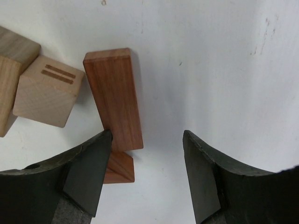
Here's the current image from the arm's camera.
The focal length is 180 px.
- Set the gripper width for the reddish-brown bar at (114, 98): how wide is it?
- 2.9 cm.
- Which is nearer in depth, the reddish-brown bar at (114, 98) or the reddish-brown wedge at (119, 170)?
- The reddish-brown bar.
